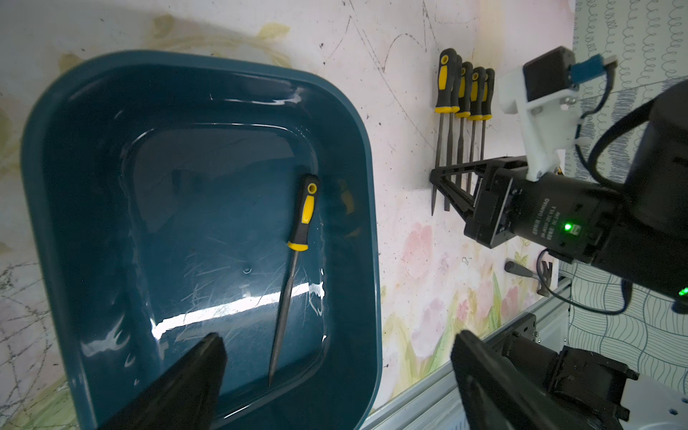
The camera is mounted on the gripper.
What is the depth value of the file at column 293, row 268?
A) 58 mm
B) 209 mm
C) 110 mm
B

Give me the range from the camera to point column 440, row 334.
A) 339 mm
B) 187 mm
A

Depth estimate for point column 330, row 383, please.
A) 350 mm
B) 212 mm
B

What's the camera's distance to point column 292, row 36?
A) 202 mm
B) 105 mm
A

